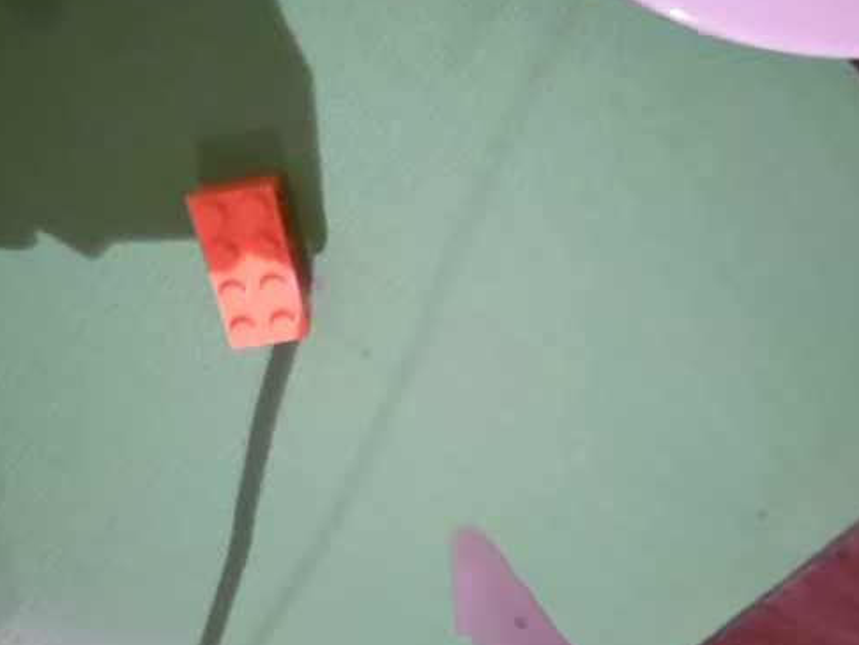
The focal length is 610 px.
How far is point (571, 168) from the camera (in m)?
0.121
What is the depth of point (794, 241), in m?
0.131
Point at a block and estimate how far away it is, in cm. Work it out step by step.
Location: (241, 223)
Edges: (232, 182), (269, 344)
Span in the image = √((269 - 232)² + (344 - 182)²) = 166 px
Real span ≈ 3.2 cm
Distance from the camera = focal length × real span / span in the image = 610 × 3.2 / 166 = 11.8 cm
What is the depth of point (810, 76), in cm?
11.7
